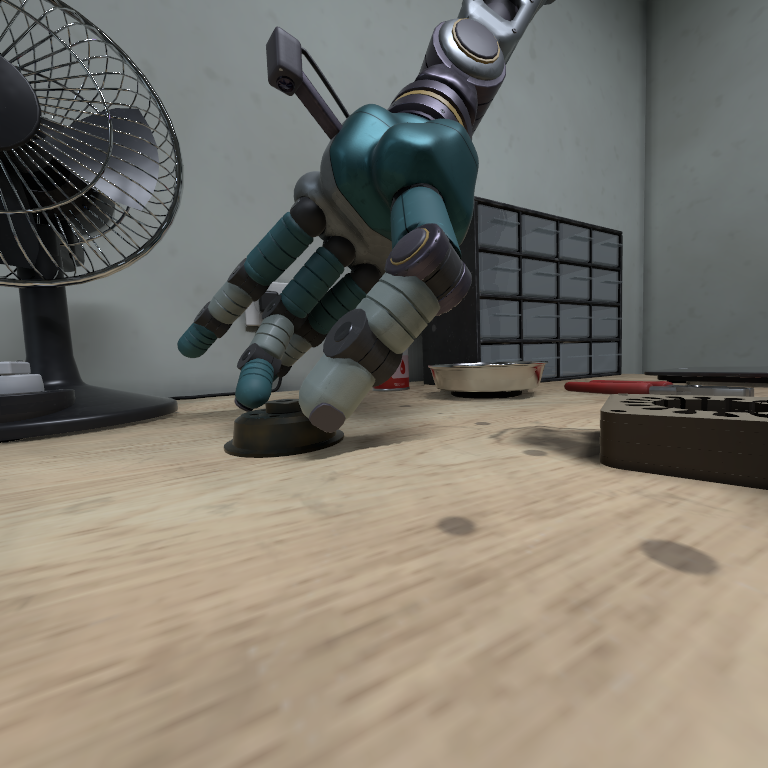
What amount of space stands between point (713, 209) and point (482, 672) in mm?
1523

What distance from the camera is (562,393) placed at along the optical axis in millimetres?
410

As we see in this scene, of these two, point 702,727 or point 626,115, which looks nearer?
point 702,727

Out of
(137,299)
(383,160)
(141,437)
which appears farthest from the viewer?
(137,299)

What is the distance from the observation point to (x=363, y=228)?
10.17 inches

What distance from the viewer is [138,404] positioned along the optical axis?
1.057 feet

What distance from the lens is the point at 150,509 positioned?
0.384ft

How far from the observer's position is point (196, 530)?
100 millimetres

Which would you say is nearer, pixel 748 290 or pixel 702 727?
pixel 702 727

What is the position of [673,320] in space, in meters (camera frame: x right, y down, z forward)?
(1.010, -0.221, 1.120)

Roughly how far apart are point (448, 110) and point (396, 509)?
30.8cm

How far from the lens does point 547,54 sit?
0.925 m

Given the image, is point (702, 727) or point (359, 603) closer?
point (702, 727)

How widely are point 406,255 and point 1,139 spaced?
34.7cm

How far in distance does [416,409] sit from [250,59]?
0.733m

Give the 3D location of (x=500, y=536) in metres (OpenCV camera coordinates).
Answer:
(0.033, 0.043, 0.090)

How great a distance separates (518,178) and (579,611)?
3.581ft

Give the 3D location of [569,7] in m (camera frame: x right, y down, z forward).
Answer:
(0.552, -1.121, 0.956)

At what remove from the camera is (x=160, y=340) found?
55.1cm

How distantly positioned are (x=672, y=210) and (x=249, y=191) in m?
1.359

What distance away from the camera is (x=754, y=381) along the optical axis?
39.8cm

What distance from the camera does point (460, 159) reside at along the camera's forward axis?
0.708ft

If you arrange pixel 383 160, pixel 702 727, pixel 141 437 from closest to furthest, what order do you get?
pixel 702 727
pixel 383 160
pixel 141 437
